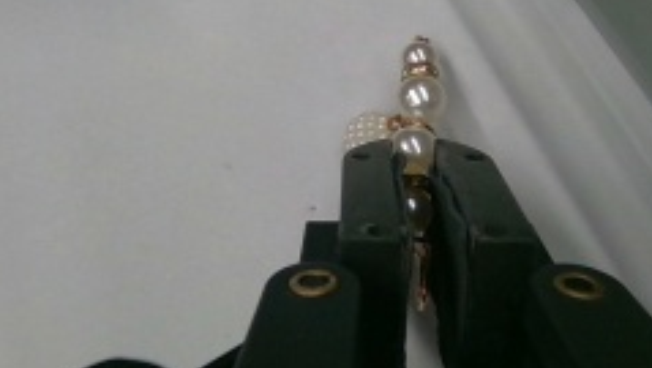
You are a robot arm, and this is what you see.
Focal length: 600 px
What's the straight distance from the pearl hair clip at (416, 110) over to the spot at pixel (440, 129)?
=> roughly 1.2 centimetres
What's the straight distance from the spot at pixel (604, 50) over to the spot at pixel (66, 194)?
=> roughly 12.4 centimetres
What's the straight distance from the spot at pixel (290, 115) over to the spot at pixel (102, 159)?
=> roughly 4.7 centimetres
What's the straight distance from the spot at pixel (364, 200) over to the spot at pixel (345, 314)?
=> roughly 2.2 centimetres
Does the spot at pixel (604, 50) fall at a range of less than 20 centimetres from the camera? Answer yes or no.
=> Yes
